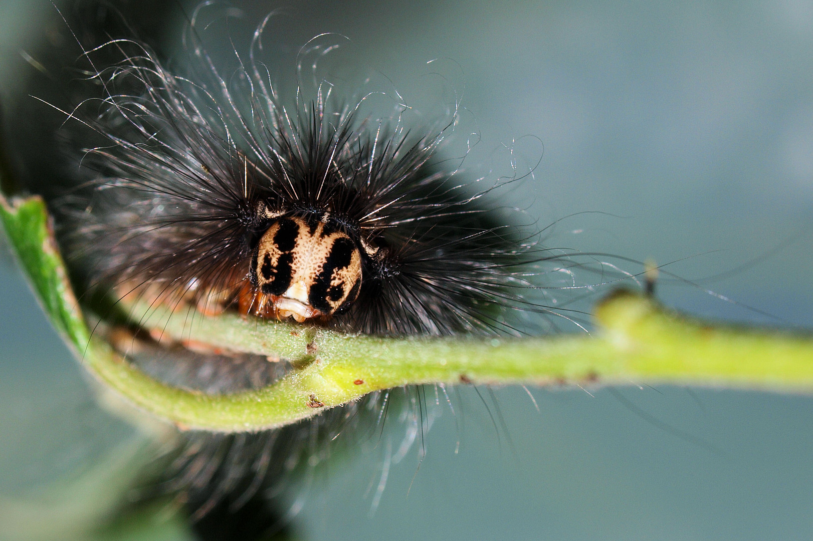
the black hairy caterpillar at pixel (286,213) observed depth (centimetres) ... 3
